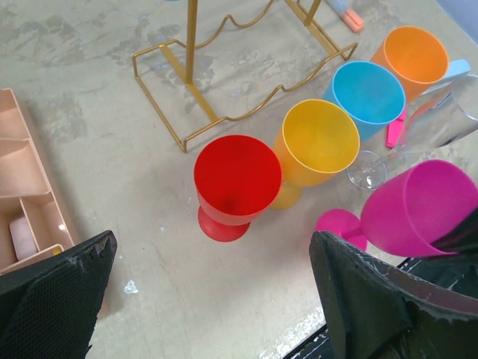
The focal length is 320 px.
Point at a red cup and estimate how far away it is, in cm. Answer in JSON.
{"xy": [237, 166], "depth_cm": 35.4}
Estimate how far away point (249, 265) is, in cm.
43.9
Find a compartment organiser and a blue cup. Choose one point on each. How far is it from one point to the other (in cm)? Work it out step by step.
Compartment organiser: pixel (1, 167), depth: about 41.0 cm
Blue cup: pixel (364, 90), depth: about 39.3 cm
Gap in the image plane: about 47.1 cm
Depth gap = 41.0 - 39.3 = 1.7 cm
Distance = sqrt(gap in the image plane^2 + depth gap^2) = sqrt(47.1^2 + 1.7^2) = 47.1 cm
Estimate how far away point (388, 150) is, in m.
0.525
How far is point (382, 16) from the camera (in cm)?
62.0
